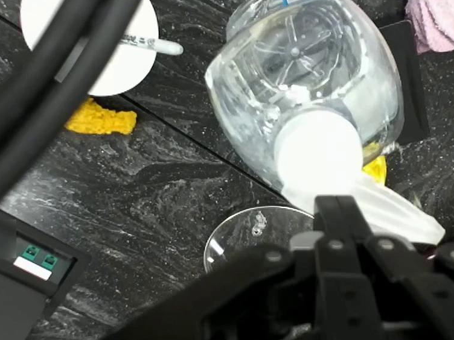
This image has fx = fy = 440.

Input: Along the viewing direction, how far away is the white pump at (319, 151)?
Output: Looks like 195 mm.
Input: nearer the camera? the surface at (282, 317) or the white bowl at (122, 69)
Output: The surface at (282, 317) is nearer the lens.
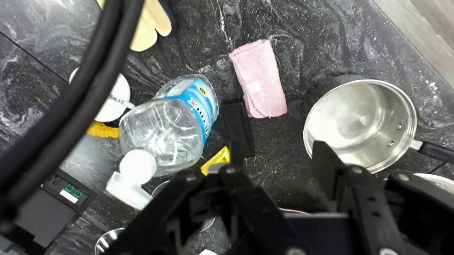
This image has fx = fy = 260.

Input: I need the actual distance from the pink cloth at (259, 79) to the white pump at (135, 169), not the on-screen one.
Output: 294 mm
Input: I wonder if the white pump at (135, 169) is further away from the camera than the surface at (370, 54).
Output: Nope
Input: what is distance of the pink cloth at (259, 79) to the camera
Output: 494 mm from the camera.
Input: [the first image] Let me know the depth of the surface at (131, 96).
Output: I'd say 476 mm.
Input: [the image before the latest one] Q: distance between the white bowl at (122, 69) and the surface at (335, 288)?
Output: ~360 mm
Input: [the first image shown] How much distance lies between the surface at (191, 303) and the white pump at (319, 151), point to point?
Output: That's roughly 113 mm.
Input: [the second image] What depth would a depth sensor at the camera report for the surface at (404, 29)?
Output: Roughly 459 mm.
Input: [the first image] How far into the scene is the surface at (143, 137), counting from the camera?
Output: Its depth is about 502 mm.
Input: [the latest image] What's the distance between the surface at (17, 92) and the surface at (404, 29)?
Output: Roughly 799 mm in a straight line.
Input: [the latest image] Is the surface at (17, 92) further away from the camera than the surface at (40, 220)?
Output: Nope
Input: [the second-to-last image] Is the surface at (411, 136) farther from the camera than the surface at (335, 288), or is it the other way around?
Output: The surface at (411, 136), it's more distant.
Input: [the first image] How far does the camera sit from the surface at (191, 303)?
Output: It's about 100 mm away.
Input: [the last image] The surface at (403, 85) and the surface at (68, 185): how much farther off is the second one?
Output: 196 mm farther.
